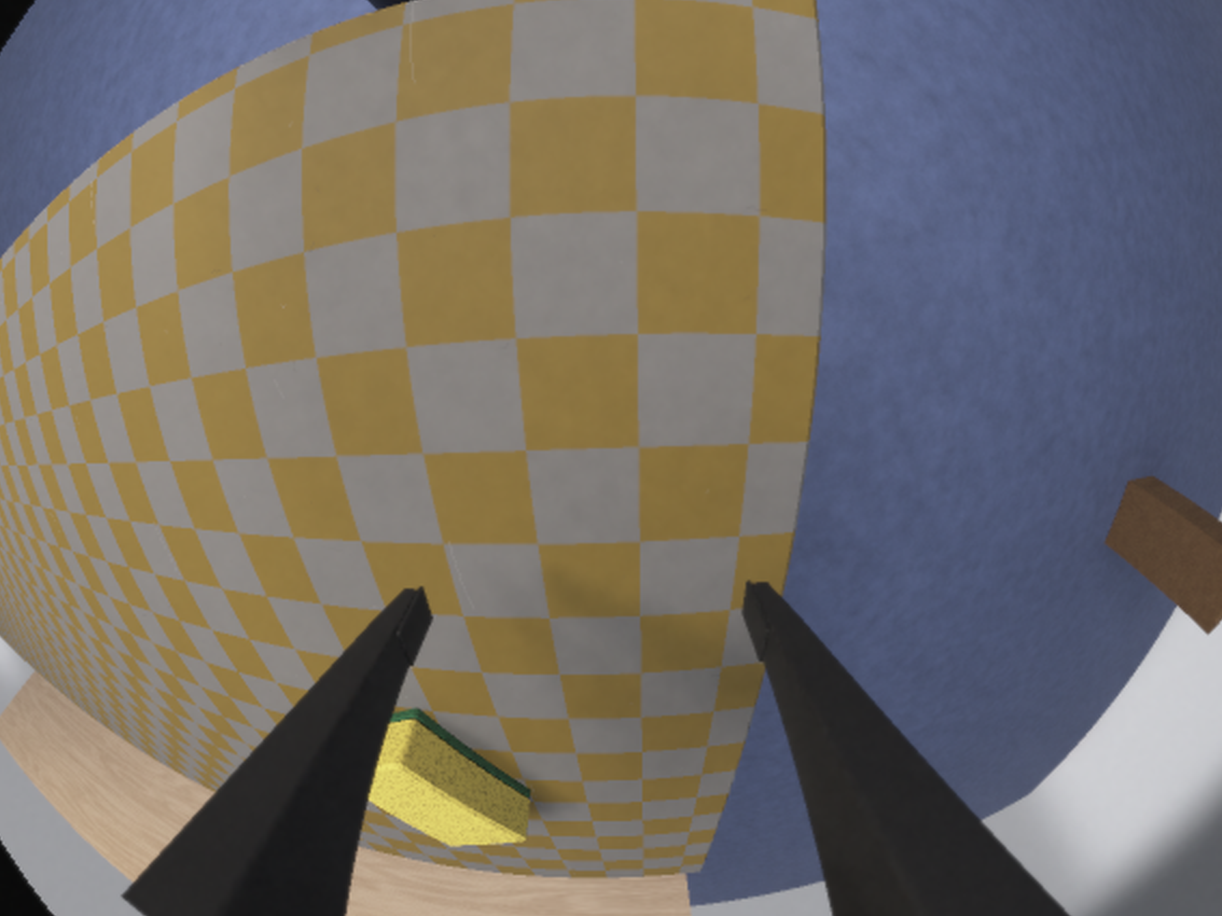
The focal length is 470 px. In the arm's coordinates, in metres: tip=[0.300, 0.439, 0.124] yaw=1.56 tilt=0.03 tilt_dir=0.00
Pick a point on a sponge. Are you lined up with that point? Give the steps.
Sponge: pixel (447, 785)
Going straight down, the gripper lands at: (587, 528)
Error right in the image ~ -0.078 m
Error up in the image ~ -0.130 m
Image right, in the arm's axes = (cos(yaw), sin(yaw)) = (cos(1.56), sin(1.56)) = (0.011, 1.000)
Image up, in the arm's axes = (-sin(yaw), cos(yaw)) = (-1.000, 0.011)
Move = error right * image right + error up * image up = -0.078 * (0.011, 1.000) + (-0.130) * (-1.000, 0.011) = (0.129, -0.079) m
Goal = tip + move = (0.300, 0.439) + (0.129, -0.079) = (0.429, 0.360) m
Length of the move = sqrt(0.129**2 + (-0.079)**2) = 0.151 m
Lined up (within 0.02 m)? 0.151 >= 0.02, so no
